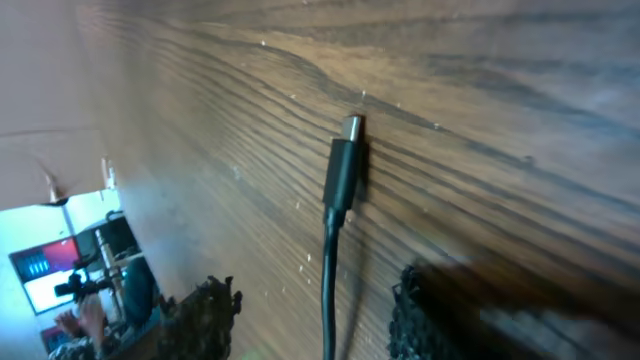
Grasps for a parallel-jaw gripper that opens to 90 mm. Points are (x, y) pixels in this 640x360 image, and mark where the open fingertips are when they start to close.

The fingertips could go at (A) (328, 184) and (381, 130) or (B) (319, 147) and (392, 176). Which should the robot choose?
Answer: B

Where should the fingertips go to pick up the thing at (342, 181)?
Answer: [[318, 170], [391, 198]]

